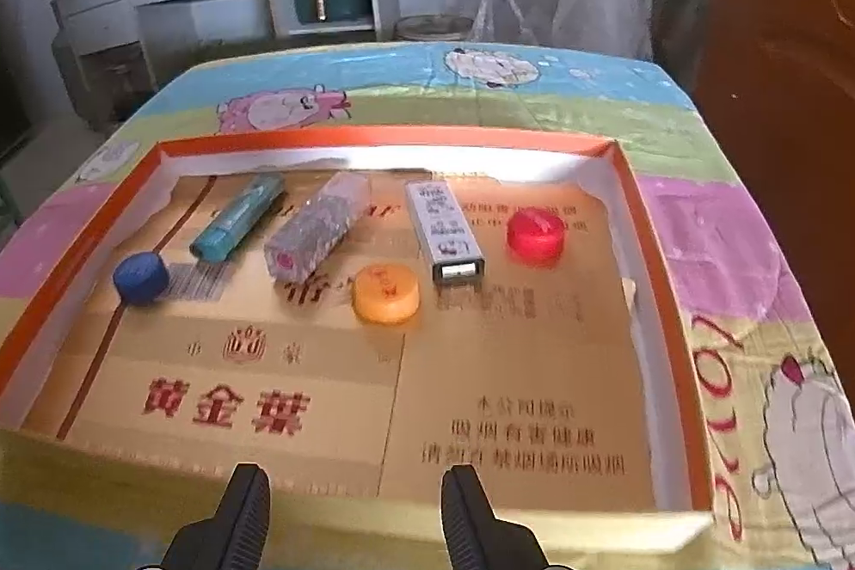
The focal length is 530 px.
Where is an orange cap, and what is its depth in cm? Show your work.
Position in the image: (385, 290)
Endpoints: (353, 293), (419, 293)
Size in the image = 419 - 353 = 66 px
Actual size ≈ 2.9 cm
Distance from the camera = focal length · actual size / size in the image = 530 · 2.9 / 66 = 23.3 cm
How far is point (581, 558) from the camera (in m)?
0.159
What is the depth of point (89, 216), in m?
0.342
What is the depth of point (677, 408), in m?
0.171
